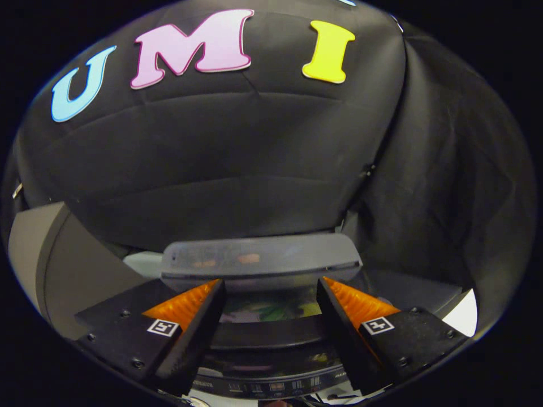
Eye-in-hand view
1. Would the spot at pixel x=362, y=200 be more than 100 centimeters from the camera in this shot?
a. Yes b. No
b
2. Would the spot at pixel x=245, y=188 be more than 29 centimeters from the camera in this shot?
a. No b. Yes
b
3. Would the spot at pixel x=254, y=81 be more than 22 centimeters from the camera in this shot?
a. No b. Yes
b
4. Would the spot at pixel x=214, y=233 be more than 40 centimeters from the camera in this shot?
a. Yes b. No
a
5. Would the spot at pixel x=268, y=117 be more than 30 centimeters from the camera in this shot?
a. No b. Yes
b
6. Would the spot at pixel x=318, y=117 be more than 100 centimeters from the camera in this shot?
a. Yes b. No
b
